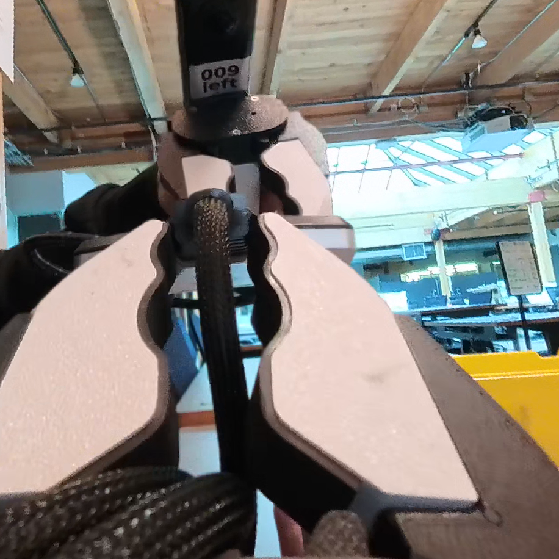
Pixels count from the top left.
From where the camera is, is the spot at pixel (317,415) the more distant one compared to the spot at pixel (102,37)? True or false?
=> False
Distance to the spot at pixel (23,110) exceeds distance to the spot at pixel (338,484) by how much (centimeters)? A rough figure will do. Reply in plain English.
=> The extra depth of the spot at pixel (23,110) over the spot at pixel (338,484) is 439 centimetres.
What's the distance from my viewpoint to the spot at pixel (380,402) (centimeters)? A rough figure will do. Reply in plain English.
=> The camera sees the spot at pixel (380,402) at a depth of 8 centimetres.
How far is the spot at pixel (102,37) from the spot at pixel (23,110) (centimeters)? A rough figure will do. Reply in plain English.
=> Straight-line distance, the spot at pixel (102,37) to the spot at pixel (23,110): 118 centimetres.
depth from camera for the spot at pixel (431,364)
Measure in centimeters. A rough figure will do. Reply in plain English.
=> From the viewpoint of this photo, the spot at pixel (431,364) is 9 centimetres away.
